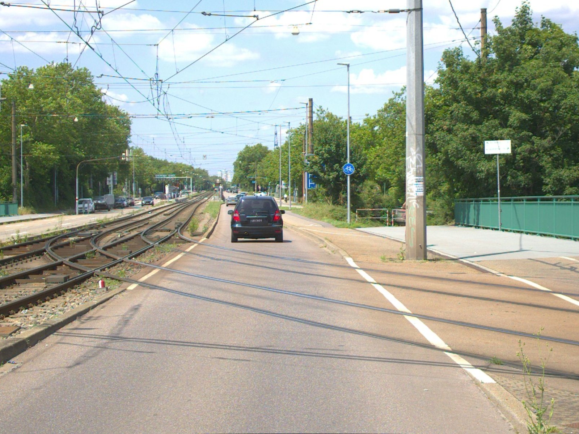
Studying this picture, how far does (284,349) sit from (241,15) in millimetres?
16096

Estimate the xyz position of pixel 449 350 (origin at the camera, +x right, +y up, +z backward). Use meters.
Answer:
(1.64, -1.35, -12.67)

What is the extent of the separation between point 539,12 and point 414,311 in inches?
1839

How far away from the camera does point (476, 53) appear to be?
2225 inches

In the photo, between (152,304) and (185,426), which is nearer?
(185,426)

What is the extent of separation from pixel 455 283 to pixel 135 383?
1156cm

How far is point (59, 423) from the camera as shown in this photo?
8332 millimetres

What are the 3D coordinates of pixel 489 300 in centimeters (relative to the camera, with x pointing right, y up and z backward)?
(288, -120, -1788)

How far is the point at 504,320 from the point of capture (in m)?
15.0

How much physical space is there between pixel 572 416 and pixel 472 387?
1.81m

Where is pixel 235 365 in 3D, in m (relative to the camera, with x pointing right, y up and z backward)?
(-0.50, -1.34, -11.29)

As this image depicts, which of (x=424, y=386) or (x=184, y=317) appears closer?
(x=424, y=386)

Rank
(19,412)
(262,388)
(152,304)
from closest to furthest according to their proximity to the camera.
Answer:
1. (19,412)
2. (262,388)
3. (152,304)

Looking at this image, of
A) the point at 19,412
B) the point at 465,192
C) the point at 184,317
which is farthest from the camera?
the point at 465,192

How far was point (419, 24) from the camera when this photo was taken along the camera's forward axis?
1118 inches

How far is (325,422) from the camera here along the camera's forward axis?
8.39 metres

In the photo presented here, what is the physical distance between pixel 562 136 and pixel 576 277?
35.1 meters

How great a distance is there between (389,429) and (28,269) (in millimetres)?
22814

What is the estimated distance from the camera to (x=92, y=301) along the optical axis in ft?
62.0

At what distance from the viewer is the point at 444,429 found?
818 centimetres

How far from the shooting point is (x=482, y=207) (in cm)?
5636

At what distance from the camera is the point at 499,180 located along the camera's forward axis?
183 feet
